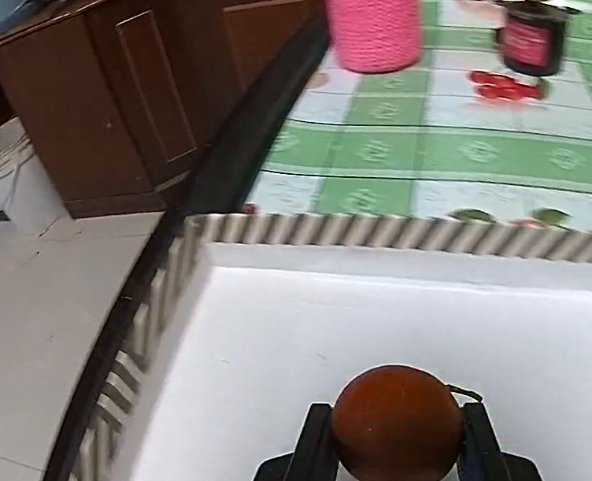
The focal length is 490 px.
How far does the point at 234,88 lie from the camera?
1.395 meters

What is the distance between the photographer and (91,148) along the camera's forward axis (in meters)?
1.418

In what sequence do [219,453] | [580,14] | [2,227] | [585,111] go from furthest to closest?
[2,227], [580,14], [585,111], [219,453]

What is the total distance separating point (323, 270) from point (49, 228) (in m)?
1.726

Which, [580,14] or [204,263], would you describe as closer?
[204,263]

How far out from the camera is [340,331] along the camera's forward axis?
0.712ft

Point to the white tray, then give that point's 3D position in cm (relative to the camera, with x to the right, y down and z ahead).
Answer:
[419,294], at (5.8, 2.5, 22.2)

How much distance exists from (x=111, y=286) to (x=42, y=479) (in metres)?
1.249

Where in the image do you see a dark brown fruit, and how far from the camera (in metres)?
(395, 430), 0.094 metres

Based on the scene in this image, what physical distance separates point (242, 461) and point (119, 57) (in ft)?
4.251

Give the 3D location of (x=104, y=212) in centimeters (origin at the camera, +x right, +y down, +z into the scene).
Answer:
(-68.0, -10.8, 162.0)

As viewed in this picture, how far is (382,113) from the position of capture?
1.138ft

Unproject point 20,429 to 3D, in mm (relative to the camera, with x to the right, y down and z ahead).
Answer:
(-776, 470, 1092)

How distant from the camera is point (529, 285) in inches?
8.25

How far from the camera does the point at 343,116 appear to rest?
1.158ft

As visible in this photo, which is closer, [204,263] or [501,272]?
[501,272]

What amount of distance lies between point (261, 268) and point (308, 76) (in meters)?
0.222

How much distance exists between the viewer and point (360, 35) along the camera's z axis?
37.2 cm

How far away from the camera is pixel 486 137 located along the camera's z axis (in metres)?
0.306
